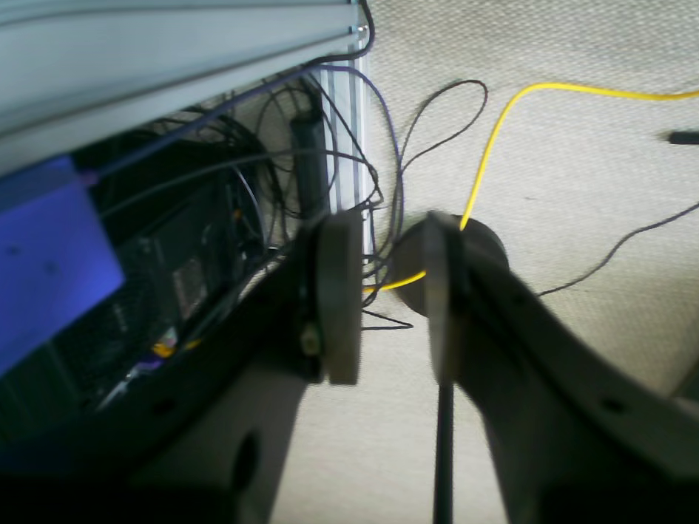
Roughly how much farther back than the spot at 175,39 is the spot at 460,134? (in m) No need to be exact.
0.40
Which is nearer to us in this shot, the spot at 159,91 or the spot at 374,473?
spot at 159,91
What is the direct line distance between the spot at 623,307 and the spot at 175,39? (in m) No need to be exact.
0.80
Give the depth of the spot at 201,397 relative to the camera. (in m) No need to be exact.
0.06
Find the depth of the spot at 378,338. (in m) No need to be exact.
0.87
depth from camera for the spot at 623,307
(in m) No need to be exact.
0.70
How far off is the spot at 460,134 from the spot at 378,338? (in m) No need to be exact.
0.46
